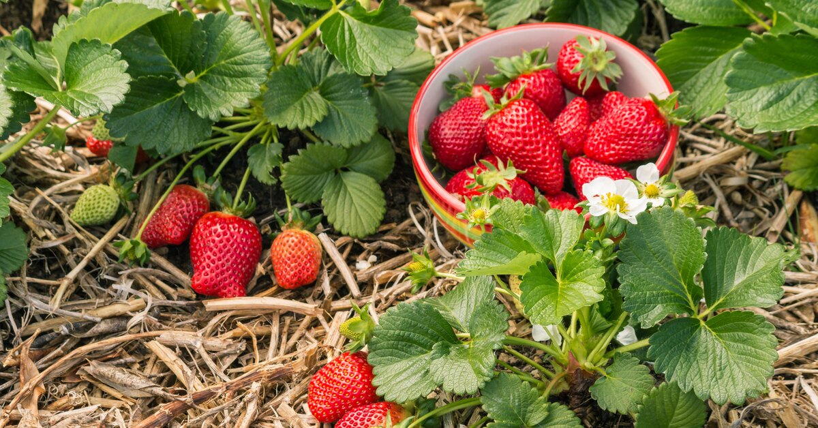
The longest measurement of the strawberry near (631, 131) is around 4.6cm.
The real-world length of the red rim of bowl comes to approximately 12.4cm.
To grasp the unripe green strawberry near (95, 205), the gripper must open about 1.9cm.
